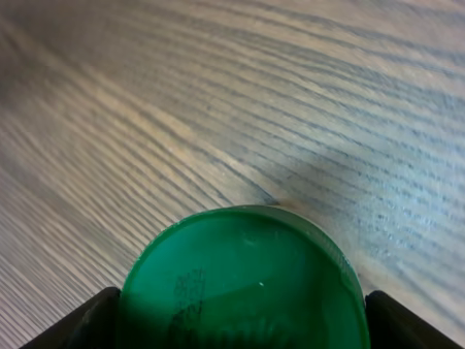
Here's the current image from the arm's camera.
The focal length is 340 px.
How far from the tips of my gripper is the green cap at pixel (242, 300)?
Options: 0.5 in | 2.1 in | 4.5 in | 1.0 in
1.0 in
